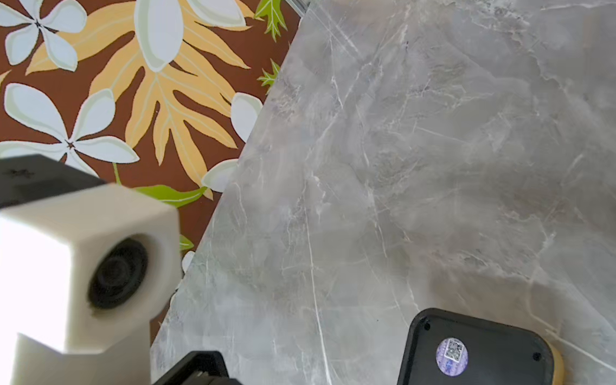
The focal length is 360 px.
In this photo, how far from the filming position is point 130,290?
104 millimetres

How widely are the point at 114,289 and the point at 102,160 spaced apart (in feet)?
1.73

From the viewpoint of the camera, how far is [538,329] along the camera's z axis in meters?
0.22

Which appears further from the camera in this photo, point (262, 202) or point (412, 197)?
point (262, 202)

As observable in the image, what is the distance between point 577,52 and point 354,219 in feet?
0.80

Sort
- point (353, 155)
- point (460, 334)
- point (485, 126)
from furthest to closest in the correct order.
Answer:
point (353, 155)
point (485, 126)
point (460, 334)

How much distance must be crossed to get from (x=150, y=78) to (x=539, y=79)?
19.88 inches

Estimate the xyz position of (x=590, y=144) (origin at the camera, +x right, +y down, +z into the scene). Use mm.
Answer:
(211, -35, 247)

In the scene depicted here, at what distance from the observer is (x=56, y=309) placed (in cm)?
8.7

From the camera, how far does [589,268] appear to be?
21.6 cm

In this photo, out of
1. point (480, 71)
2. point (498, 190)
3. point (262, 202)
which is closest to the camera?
point (498, 190)

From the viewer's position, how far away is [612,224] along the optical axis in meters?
0.22

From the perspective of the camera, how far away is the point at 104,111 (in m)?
0.56

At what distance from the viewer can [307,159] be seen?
48.6 centimetres

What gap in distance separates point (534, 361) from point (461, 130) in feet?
0.68

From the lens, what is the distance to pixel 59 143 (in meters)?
0.54

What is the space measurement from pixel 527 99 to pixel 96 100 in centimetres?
52.5

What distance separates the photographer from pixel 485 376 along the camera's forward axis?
20.7 centimetres

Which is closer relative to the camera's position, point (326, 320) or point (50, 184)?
point (50, 184)

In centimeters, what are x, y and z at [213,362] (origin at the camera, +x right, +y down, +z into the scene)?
(-4.0, 6.9, 16.1)

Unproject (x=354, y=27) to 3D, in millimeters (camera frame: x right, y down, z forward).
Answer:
(69, -206, 522)

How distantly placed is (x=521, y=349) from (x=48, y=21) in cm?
59.0

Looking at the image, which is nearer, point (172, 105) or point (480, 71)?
point (480, 71)
